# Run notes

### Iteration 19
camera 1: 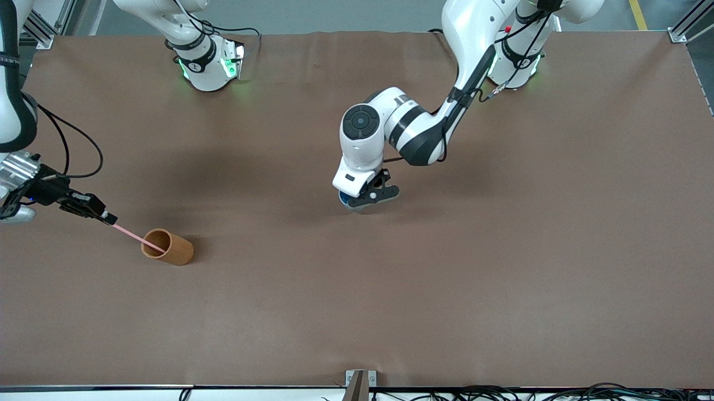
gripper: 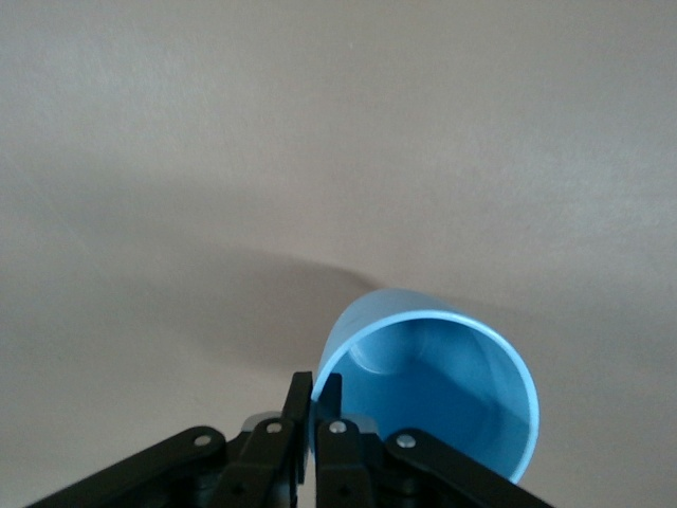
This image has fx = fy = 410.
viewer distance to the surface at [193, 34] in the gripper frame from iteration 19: 23.8 centimeters.
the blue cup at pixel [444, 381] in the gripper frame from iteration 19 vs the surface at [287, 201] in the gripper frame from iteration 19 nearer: The blue cup at pixel [444, 381] in the gripper frame from iteration 19.

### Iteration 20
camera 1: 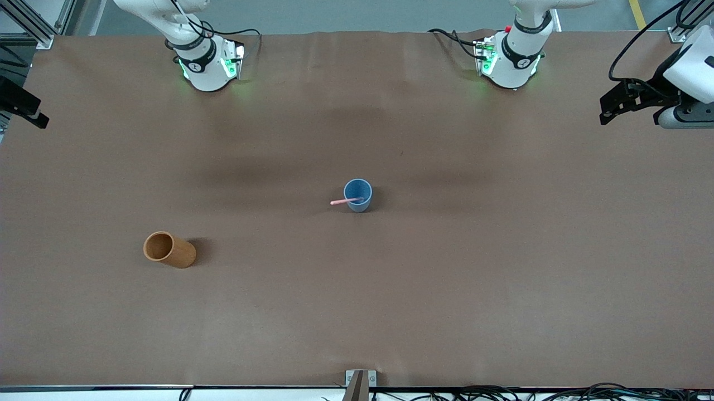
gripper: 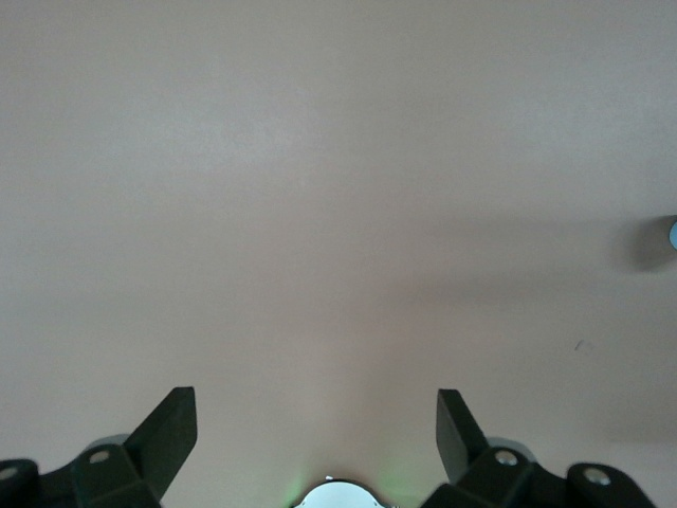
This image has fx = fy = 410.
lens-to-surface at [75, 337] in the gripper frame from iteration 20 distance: 67.0 centimeters.
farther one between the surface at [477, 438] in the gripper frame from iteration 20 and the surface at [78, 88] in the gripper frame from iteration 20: The surface at [78, 88] in the gripper frame from iteration 20.
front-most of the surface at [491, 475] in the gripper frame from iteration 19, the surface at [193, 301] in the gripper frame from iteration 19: The surface at [491, 475] in the gripper frame from iteration 19.
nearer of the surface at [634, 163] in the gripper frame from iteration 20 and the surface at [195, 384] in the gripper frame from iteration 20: The surface at [634, 163] in the gripper frame from iteration 20.
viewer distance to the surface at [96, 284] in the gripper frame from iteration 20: 64.9 centimeters.
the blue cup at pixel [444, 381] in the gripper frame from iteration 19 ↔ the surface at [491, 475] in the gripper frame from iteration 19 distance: 11.4 centimeters.
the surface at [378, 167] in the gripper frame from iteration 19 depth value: 24.5 centimeters.
